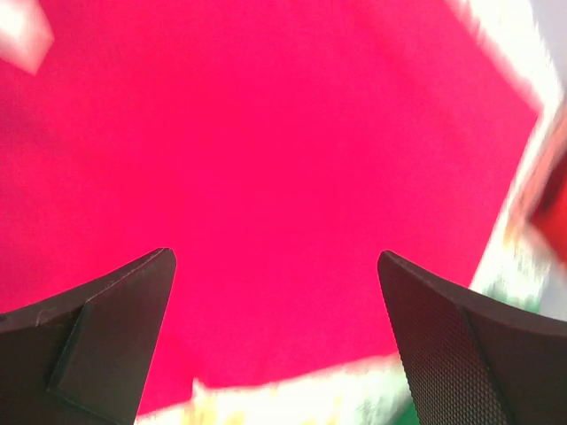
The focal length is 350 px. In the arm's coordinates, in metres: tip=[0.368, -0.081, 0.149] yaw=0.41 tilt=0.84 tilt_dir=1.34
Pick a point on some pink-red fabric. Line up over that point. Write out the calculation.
Pink-red fabric: at (284, 141)
Spot straight below the gripper: (177, 206)
Offset right in the image: about 0.092 m
Offset up in the image: about 0.045 m
Image right, in the arm's axes = (cos(yaw), sin(yaw)) = (cos(0.41), sin(0.41)) = (0.917, 0.399)
Image up, in the arm's axes = (-sin(yaw), cos(yaw)) = (-0.399, 0.917)
Move = offset right * image right + offset up * image up = 0.092 * (0.917, 0.399) + 0.045 * (-0.399, 0.917) = (0.066, 0.078) m
Goal = tip + move = (0.368, -0.081) + (0.066, 0.078) = (0.434, -0.003) m
Length of the move = sqrt(0.066^2 + 0.078^2) = 0.102 m
Lined up before the move (within 0.02 m)? 0.102 >= 0.02, so no
